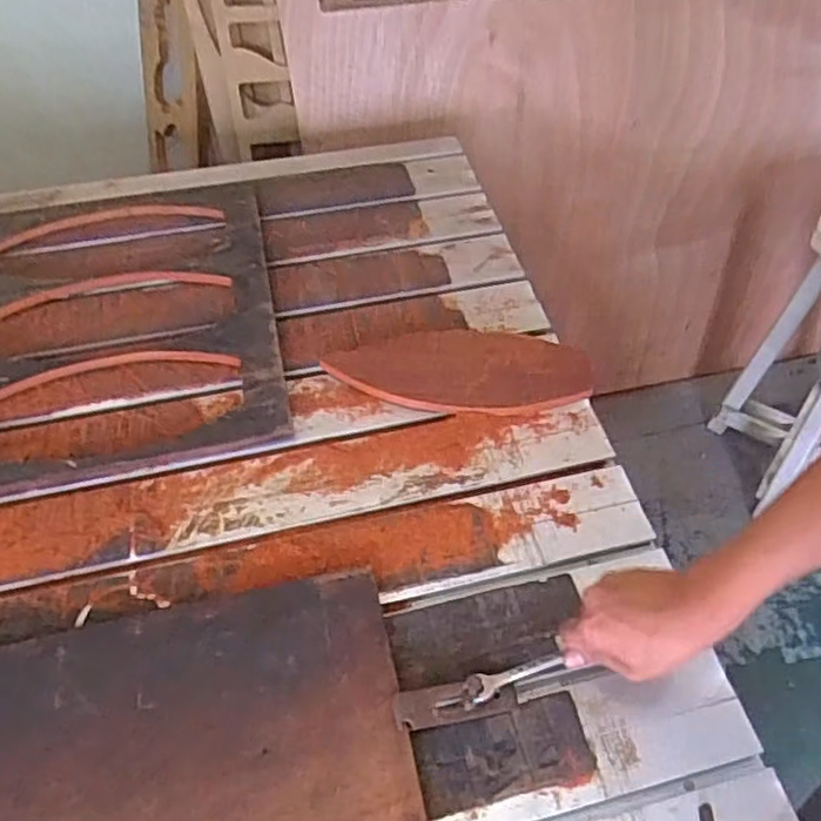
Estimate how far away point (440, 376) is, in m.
0.791
